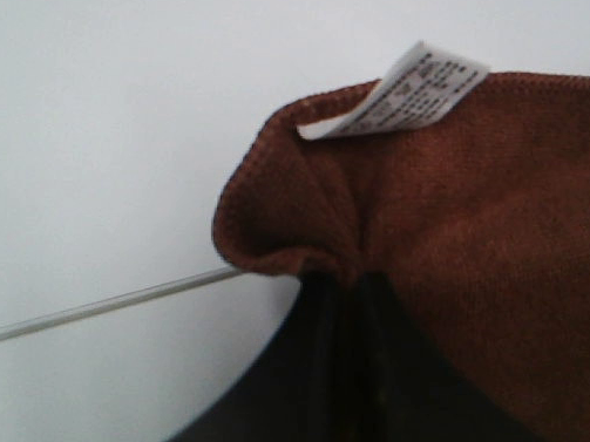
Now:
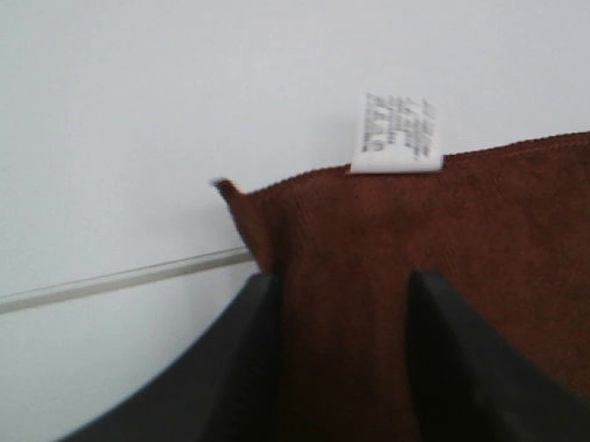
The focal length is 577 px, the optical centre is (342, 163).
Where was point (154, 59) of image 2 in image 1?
[110, 95]
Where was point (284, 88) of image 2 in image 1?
[228, 121]
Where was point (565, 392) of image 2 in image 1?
on the gripper
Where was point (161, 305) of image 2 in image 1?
[128, 323]
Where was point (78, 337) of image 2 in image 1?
[60, 353]
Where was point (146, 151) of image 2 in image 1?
[108, 185]
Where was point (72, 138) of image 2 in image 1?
[41, 175]
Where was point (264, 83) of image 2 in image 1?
[210, 117]
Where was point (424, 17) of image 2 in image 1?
[352, 47]
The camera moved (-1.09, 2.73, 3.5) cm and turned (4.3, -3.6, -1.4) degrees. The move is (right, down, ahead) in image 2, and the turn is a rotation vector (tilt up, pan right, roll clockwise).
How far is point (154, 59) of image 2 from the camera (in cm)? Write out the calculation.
In image 1: (110, 95)
Lens distortion: small
Without the rotation = (110, 95) rotated by (-4.3, 3.6, 1.4) degrees = (154, 135)
Parallax in y = 135 − 59 = 76 px
Pixels from centre = 135 − 163 = -28 px
Depth = (focal length × move down − pixels from centre × move ahead) ÷ parallax = (577 × 2.73 − (-28) × 3.5) ÷ 76 = (1575.21 − (-98)) ÷ 76 = 1673.21 ÷ 76 = 22.0 cm
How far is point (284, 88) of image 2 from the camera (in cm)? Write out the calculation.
In image 1: (228, 121)
Lens distortion: small
Without the rotation = (228, 121) rotated by (-4.3, 3.6, 1.4) degrees = (266, 162)
Parallax in y = 162 − 88 = 74 px
Pixels from centre = 162 − 163 = -1 px
Depth = (focal length × move down − pixels from centre × move ahead) ÷ parallax = (577 × 2.73 − (-1) × 3.5) ÷ 74 = (1575.21 − (-3.5)) ÷ 74 = 1578.71 ÷ 74 = 21.3 cm
